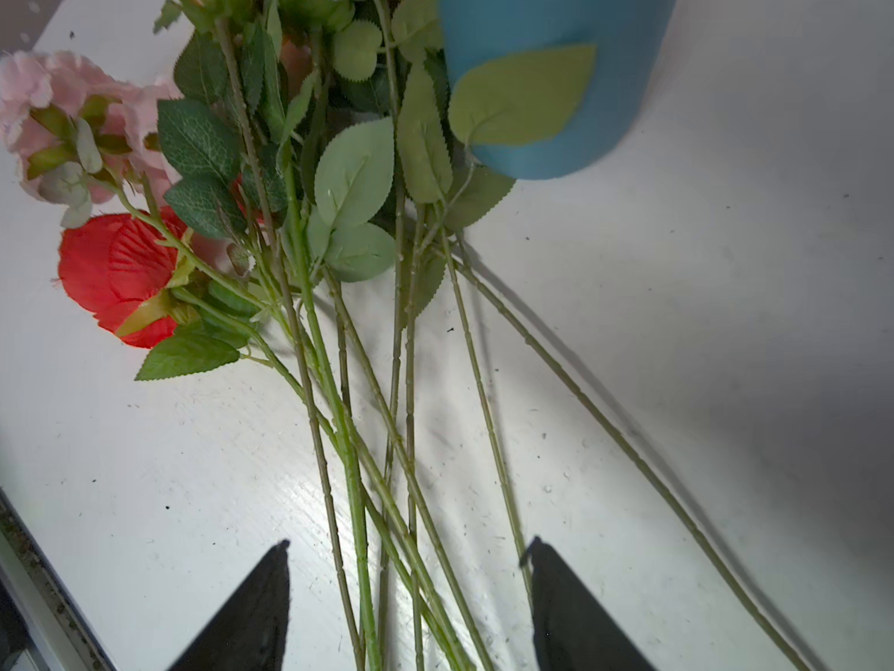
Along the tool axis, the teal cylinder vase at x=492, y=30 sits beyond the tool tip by 11 centimeters.
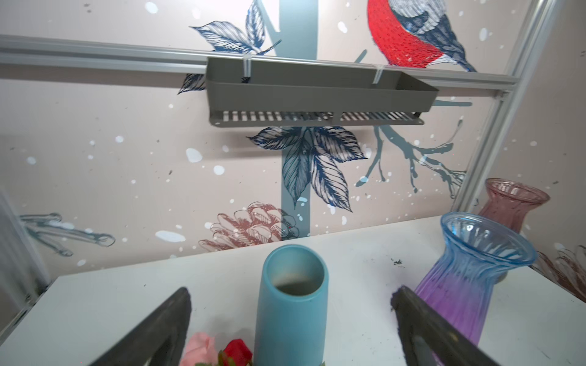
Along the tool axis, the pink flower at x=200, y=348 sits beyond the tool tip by 9 centimeters.
